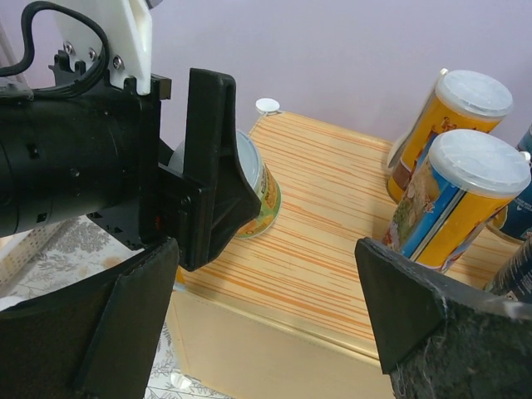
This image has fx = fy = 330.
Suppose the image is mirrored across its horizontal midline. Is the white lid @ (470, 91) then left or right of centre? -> Right
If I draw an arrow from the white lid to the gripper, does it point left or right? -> Left
